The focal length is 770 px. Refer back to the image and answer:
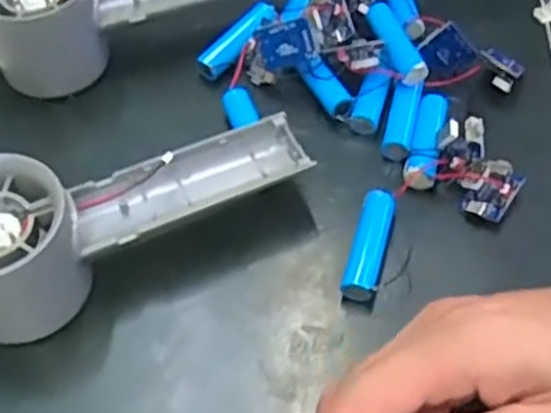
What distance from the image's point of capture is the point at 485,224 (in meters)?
0.344

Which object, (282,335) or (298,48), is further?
(298,48)

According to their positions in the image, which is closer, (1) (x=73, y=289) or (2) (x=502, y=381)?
(2) (x=502, y=381)

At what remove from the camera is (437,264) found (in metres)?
0.339

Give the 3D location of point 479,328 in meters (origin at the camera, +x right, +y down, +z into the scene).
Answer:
(0.064, 0.038, 0.237)

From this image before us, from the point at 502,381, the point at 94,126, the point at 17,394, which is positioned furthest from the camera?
the point at 94,126

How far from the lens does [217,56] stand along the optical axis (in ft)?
1.297

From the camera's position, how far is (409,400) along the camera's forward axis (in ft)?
0.779

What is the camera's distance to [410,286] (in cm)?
33.5

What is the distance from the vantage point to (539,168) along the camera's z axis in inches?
14.46

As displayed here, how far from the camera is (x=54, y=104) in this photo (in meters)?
0.410

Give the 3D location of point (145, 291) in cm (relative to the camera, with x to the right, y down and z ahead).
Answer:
(-5.7, 3.7, 34.3)

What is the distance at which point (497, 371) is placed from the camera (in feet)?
0.765

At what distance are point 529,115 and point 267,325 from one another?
174 millimetres

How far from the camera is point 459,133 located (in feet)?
1.145

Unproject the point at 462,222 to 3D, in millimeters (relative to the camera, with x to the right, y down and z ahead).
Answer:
(85, 8, 347)

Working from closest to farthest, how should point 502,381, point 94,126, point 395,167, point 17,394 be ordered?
point 502,381 → point 17,394 → point 395,167 → point 94,126

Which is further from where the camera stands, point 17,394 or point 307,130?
point 307,130

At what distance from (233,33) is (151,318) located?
0.154m

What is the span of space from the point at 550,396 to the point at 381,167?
161mm

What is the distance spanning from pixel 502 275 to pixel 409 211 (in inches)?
1.97

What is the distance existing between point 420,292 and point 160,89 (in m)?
0.176

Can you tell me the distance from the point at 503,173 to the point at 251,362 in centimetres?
14.4
